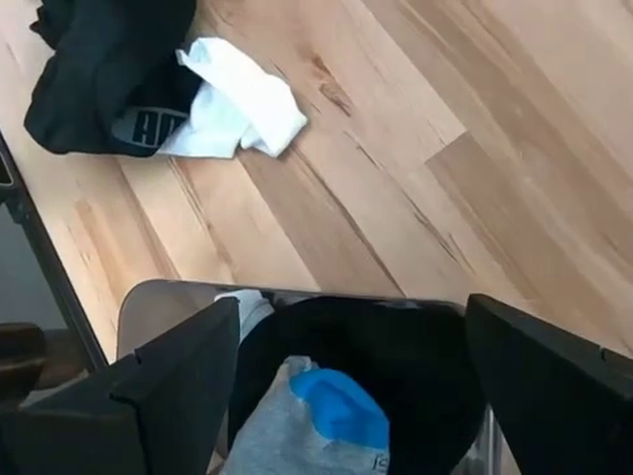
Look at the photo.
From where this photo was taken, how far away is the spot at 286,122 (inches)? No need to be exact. Approximately 11 in.
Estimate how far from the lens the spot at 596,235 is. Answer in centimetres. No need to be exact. It's 23 cm away.
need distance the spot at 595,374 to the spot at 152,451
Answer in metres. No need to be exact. About 0.07 m, straight-line.
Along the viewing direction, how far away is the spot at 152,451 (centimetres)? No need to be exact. Estimated at 6 cm.
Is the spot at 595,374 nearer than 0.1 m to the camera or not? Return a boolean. True
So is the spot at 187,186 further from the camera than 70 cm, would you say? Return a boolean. False
